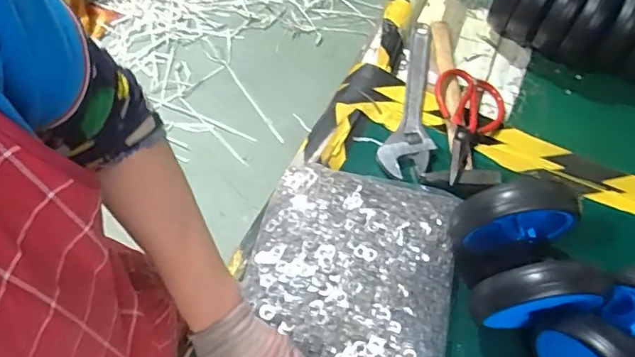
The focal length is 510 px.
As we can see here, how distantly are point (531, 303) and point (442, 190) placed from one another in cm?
18.8

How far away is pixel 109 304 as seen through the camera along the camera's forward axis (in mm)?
287

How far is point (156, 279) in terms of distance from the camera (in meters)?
0.441

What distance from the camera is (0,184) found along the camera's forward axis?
0.686ft

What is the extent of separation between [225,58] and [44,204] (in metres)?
1.465

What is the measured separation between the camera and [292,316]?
0.511m

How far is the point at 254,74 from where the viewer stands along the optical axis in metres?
1.629

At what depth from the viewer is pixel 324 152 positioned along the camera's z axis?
2.170ft

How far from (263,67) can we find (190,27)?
29.5 cm

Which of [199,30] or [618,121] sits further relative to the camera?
[199,30]

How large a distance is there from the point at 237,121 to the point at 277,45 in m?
0.332

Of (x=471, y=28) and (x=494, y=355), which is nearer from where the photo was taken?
(x=494, y=355)

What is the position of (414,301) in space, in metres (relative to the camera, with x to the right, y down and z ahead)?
(0.101, 0.128, 0.526)

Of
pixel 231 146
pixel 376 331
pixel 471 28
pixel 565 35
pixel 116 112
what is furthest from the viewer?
pixel 231 146

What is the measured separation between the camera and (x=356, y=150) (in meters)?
0.675

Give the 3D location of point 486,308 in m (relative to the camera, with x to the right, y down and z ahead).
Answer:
(0.170, 0.131, 0.509)

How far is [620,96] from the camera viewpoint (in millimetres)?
727

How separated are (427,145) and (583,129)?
8.97 inches

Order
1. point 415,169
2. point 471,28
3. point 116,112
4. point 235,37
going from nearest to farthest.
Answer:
1. point 116,112
2. point 415,169
3. point 471,28
4. point 235,37

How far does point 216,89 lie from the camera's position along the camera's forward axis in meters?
1.569

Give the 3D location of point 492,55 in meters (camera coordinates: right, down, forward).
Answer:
(0.264, -0.185, 0.764)

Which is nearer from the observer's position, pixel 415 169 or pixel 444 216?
pixel 444 216

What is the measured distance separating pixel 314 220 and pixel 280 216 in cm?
4.1
